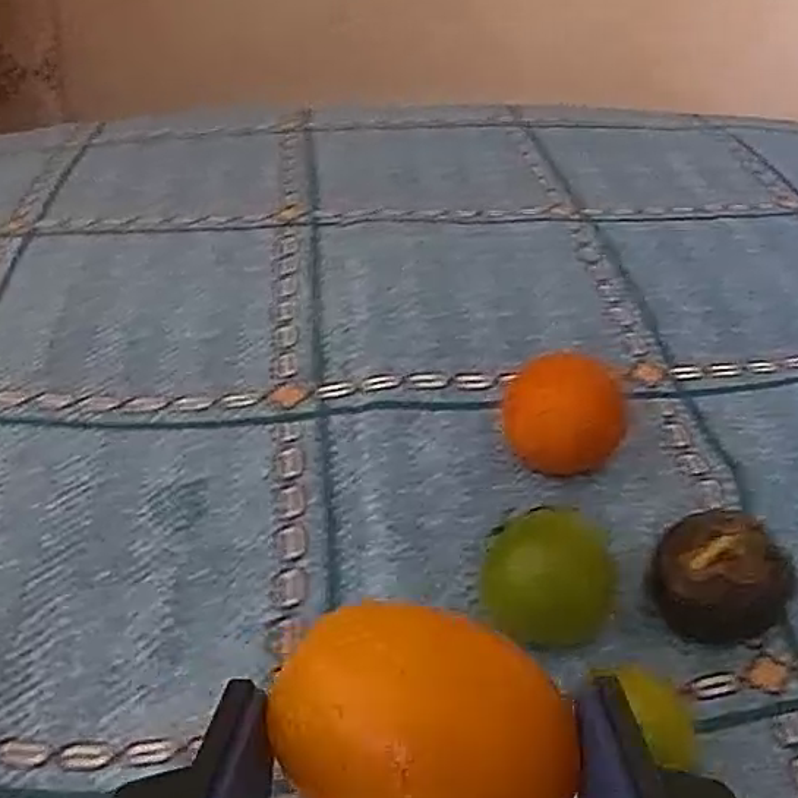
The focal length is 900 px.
(1) From the camera's view, does putting your hand on the right side of the dark brownish round fruit at <721, 579> and pushing move the dark brownish round fruit at <721, 579> toward the green fruit at <549, 571>? Return JSON.
Solution: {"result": "yes"}
(2) If paper is unrolled rightward across the image from beyond both, which of the green fruit at <549, 571> or the dark brownish round fruit at <721, 579> vanishes under it first? Return JSON.
Solution: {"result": "the green fruit"}
